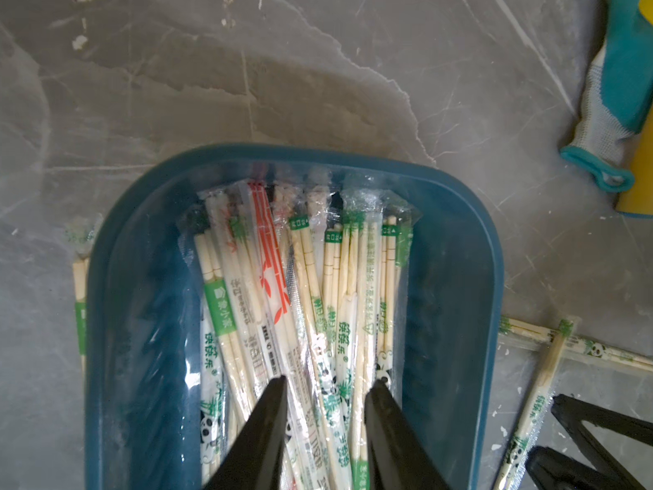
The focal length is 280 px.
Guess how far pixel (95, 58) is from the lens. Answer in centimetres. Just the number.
12.9
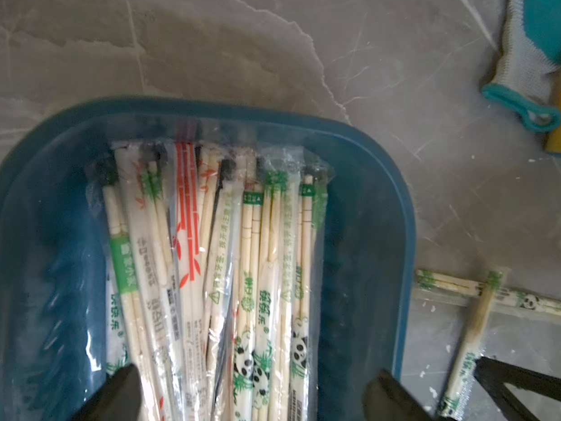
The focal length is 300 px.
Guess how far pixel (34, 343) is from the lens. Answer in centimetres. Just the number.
11.1
